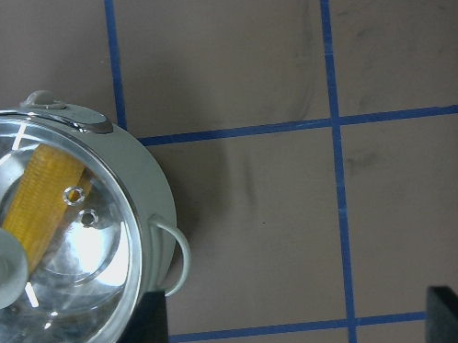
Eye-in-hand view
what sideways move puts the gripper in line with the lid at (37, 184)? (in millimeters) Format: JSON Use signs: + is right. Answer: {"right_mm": -224}
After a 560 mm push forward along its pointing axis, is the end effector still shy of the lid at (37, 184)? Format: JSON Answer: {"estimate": false}
